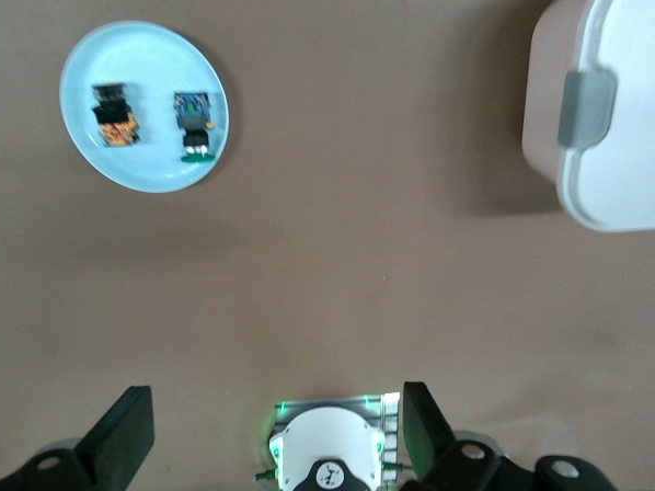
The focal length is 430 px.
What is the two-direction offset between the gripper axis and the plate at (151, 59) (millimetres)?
163 left / 226 up
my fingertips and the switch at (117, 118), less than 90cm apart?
Yes
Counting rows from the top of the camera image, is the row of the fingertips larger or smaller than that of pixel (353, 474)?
Smaller
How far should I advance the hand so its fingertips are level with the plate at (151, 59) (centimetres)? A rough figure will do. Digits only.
32
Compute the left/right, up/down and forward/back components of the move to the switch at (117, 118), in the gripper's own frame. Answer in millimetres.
201 left / 161 up / 318 forward
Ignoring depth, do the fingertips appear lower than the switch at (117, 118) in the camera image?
Yes
